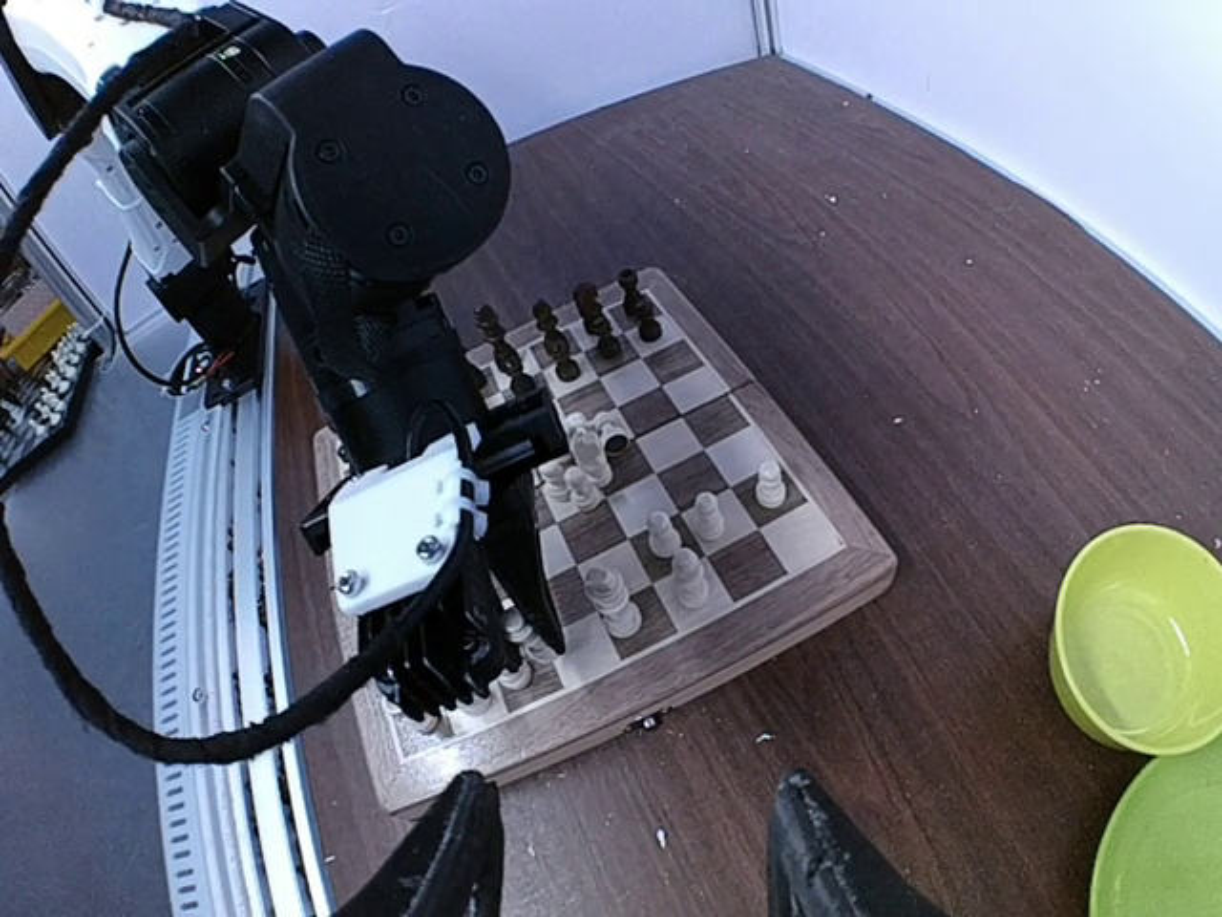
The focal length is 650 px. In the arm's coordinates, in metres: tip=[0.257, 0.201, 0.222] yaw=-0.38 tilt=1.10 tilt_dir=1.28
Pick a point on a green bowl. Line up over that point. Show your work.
Green bowl: at (1135, 654)
Where the gripper would land: (715, 859)
Error right in the image: about 0.224 m
Error up in the image: about 0.058 m
Image right, in the arm's axes = (cos(yaw), sin(yaw)) = (cos(-0.38), sin(-0.38)) = (0.929, -0.371)
Image up, in the arm's axes = (-sin(yaw), cos(yaw)) = (0.371, 0.929)
Move = error right * image right + error up * image up = 0.224 * (0.929, -0.371) + 0.058 * (0.371, 0.929) = (0.230, -0.029) m
Goal = tip + move = (0.257, 0.201) + (0.230, -0.029) = (0.487, 0.172) m
Length of the move = sqrt(0.230^2 + (-0.029)^2) = 0.232 m
Lined up before moving (within 0.02 m)? 0.232 >= 0.02, so no
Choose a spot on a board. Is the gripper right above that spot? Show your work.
Board: at (795, 564)
Where the gripper would land: (715, 859)
Error right in the image: about 0.050 m
Error up in the image: about 0.136 m
Image right, in the arm's axes = (cos(yaw), sin(yaw)) = (cos(-0.38), sin(-0.38)) = (0.929, -0.371)
Image up, in the arm's axes = (-sin(yaw), cos(yaw)) = (0.371, 0.929)
Move = error right * image right + error up * image up = 0.050 * (0.929, -0.371) + 0.136 * (0.371, 0.929) = (0.097, 0.108) m
Goal = tip + move = (0.257, 0.201) + (0.097, 0.108) = (0.354, 0.309) m
Length of the move = sqrt(0.097^2 + 0.108^2) = 0.145 m
Lined up (within 0.02 m)? 0.145 >= 0.02, so no
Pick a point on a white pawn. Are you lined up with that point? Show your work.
White pawn: at (770, 486)
Where the gripper would land: (715, 859)
Error right in the image: about 0.043 m
Error up in the image: about 0.173 m
Image right, in the arm's axes = (cos(yaw), sin(yaw)) = (cos(-0.38), sin(-0.38)) = (0.929, -0.371)
Image up, in the arm's axes = (-sin(yaw), cos(yaw)) = (0.371, 0.929)
Move = error right * image right + error up * image up = 0.043 * (0.929, -0.371) + 0.173 * (0.371, 0.929) = (0.104, 0.145) m
Goal = tip + move = (0.257, 0.201) + (0.104, 0.145) = (0.361, 0.346) m
Length of the move = sqrt(0.104^2 + 0.145^2) = 0.178 m
Lined up (within 0.02 m)? 0.178 >= 0.02, so no
